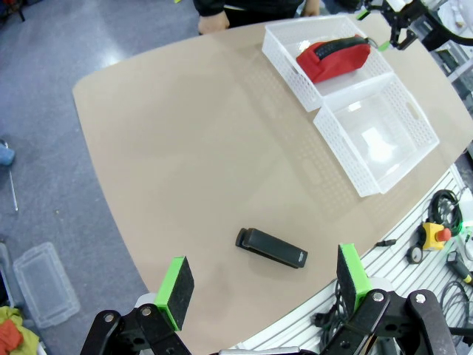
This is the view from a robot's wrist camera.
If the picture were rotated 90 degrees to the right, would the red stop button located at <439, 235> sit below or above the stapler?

below

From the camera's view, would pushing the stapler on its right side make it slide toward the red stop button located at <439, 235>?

no

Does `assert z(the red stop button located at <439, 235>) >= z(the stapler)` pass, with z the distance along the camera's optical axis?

yes

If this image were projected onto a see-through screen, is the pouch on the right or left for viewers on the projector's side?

right

